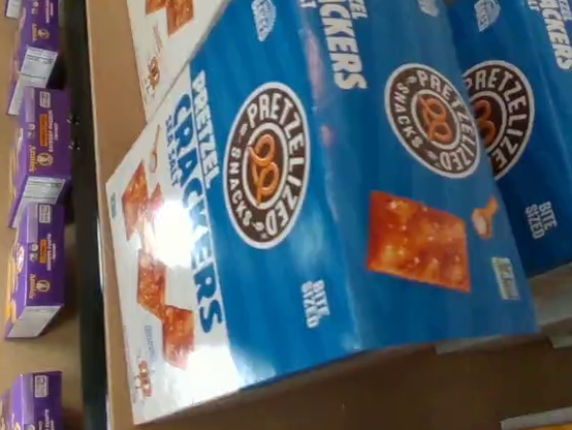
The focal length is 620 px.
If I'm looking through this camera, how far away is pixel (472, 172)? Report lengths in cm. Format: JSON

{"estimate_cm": 20.4}

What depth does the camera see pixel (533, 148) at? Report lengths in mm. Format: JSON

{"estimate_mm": 258}

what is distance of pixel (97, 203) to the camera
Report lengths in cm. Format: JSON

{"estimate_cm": 39.5}

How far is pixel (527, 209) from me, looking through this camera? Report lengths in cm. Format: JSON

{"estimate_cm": 25.8}

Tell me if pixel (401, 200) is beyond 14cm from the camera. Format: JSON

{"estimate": true}

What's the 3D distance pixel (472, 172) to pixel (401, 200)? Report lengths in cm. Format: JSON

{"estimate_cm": 3.6}

